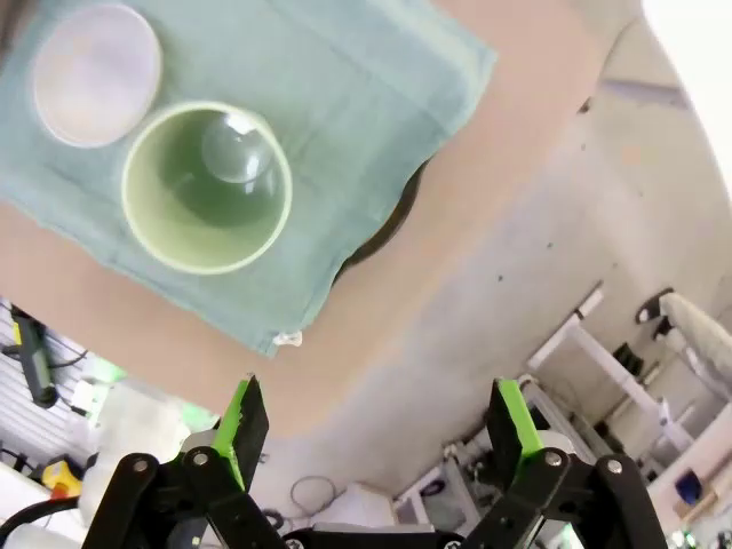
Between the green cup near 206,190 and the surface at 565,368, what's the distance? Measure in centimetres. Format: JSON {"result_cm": 194.5}
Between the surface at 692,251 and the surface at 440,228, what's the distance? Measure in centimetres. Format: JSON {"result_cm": 213.9}
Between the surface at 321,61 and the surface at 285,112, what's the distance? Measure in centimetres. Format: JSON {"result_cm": 5.3}
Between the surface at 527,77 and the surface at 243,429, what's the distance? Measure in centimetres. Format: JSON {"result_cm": 39.5}
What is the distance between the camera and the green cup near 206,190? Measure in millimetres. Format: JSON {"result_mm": 305}
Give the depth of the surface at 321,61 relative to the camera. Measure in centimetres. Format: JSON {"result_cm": 30.5}
